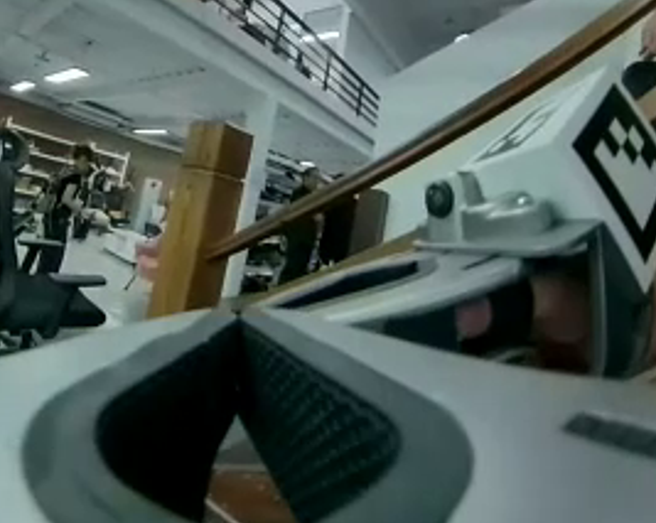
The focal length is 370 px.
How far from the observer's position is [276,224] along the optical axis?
2.957ft

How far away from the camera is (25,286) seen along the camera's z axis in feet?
3.770

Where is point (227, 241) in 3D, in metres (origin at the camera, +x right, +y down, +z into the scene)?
(-0.261, -0.044, 0.969)

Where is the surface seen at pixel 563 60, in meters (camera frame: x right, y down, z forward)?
(0.476, -0.342, 0.615)

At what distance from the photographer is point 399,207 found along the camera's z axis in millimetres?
2191

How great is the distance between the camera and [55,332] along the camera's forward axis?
124.7cm

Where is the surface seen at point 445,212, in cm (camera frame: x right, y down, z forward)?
(5.2, -2.0, 16.7)

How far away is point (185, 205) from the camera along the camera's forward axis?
97.1 centimetres

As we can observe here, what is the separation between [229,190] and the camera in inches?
38.88

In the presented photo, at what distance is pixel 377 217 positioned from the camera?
2.197 m

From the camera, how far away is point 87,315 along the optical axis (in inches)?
54.09

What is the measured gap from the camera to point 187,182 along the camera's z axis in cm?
96.7
